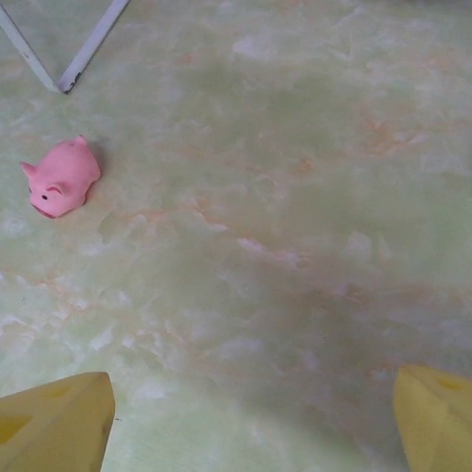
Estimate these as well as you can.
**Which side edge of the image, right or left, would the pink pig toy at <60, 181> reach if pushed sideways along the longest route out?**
right

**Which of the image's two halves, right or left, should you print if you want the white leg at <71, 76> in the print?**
left

